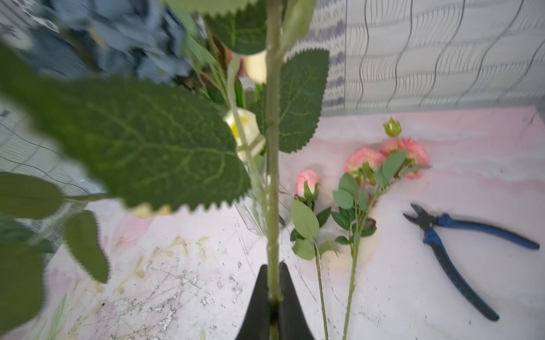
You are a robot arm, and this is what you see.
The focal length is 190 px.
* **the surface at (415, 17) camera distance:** 324 mm
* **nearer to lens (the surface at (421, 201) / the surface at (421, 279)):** the surface at (421, 279)
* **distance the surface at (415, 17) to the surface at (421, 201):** 296 mm
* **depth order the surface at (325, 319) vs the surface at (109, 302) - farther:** the surface at (109, 302)
